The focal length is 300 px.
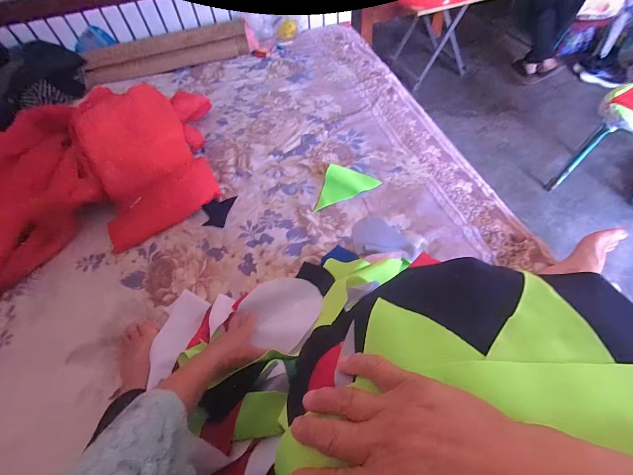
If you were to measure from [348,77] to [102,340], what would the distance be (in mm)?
1073

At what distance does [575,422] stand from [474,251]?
1.652ft

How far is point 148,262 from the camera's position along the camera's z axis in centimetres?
66.5

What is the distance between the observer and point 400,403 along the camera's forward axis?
0.18 metres

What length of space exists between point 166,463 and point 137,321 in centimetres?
37.0

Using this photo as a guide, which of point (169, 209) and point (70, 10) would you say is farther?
point (70, 10)

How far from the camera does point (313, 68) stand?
1.15 meters

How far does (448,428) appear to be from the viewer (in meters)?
0.16

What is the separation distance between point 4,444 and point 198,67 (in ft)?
4.07

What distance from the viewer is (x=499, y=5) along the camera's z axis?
6.534 feet

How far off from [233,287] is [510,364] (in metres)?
0.53

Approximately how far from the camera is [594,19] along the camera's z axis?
194.9cm

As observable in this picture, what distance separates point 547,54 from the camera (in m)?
1.96

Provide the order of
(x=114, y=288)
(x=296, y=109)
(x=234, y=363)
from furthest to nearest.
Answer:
(x=296, y=109), (x=114, y=288), (x=234, y=363)

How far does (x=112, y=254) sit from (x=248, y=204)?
32.5 cm

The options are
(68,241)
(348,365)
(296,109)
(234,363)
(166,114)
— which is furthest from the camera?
(296,109)

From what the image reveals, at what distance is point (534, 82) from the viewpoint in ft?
6.26

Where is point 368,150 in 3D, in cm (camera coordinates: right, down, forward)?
(15.0, -25.2, 87.7)

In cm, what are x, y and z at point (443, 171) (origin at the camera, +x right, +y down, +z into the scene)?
(34.2, -17.8, 81.3)

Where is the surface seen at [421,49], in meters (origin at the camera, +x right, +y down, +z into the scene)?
(0.776, -1.389, 2.233)

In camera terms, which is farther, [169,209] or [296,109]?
[296,109]

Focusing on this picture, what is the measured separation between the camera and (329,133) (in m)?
0.93

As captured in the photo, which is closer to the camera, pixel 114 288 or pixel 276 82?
pixel 114 288
